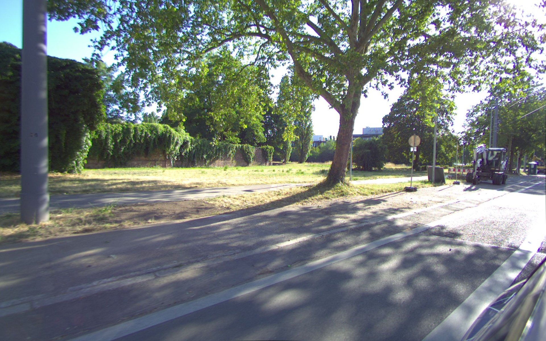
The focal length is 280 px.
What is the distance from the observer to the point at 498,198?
13494 mm

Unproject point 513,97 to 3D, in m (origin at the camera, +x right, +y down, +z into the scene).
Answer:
(39.08, -10.83, 45.21)

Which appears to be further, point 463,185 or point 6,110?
point 463,185

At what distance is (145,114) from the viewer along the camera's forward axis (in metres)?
38.9

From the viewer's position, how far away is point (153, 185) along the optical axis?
477 inches

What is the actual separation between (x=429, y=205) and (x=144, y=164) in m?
27.5

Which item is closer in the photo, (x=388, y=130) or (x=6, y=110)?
(x=6, y=110)

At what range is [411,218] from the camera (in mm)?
8024

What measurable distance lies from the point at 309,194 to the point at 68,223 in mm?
7644

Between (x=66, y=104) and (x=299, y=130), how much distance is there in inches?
2368

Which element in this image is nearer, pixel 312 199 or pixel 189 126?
pixel 312 199

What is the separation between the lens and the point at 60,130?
12987 millimetres

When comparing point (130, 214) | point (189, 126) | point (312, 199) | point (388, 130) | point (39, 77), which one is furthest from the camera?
point (388, 130)

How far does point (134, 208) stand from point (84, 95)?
9142mm

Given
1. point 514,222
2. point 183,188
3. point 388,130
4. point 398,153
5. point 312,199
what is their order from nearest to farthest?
point 514,222
point 312,199
point 183,188
point 388,130
point 398,153

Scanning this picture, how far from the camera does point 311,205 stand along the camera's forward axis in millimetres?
9218

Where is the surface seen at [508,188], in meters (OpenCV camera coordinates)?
(15.67, 1.35, 18.52)

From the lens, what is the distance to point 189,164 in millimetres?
36118

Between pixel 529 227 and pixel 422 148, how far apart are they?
44329 millimetres

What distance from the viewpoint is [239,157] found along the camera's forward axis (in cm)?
4526

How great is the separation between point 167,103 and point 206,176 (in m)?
4.98

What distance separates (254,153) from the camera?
160ft

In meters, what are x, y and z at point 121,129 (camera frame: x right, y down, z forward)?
(-14.32, -3.55, 27.38)
